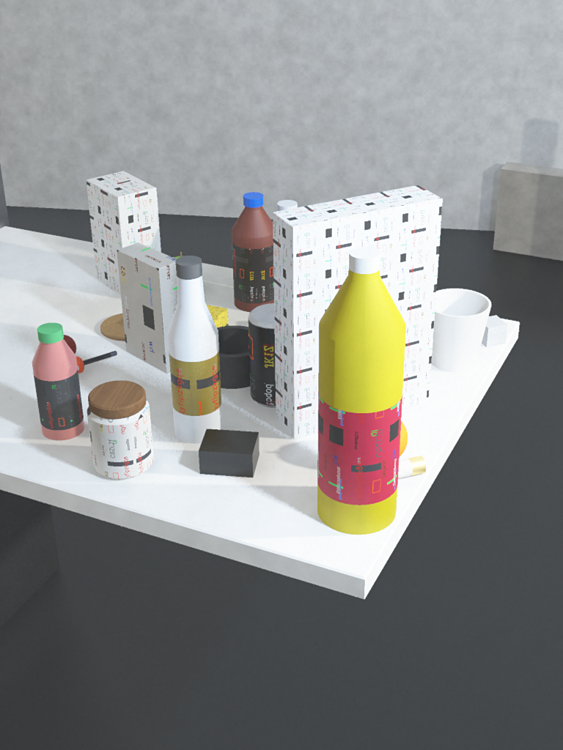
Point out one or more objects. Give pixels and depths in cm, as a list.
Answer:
- box (120,220): 159.2 cm
- block (229,453): 122.6 cm

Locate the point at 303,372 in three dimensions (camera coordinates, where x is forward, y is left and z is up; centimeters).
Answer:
(126.7, -2.7, 0.3)

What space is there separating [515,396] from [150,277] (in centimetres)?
177.2

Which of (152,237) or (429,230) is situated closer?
(429,230)

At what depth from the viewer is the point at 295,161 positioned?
13.113ft

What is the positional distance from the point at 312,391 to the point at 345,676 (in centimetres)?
95.4

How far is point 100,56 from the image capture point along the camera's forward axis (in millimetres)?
3919

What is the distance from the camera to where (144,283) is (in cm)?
141.1

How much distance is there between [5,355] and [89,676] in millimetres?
827

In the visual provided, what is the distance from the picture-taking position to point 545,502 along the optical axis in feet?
8.298

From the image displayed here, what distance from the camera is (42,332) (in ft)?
4.118

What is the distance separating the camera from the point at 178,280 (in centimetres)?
121.8

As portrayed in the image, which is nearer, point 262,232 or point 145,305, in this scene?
point 145,305

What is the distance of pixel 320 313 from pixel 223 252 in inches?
104.49

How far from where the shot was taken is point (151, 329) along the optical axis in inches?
56.73

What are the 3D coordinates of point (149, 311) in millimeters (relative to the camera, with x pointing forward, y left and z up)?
(1427, 177, 85)

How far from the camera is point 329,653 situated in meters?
2.105

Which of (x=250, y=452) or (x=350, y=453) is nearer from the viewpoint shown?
(x=350, y=453)
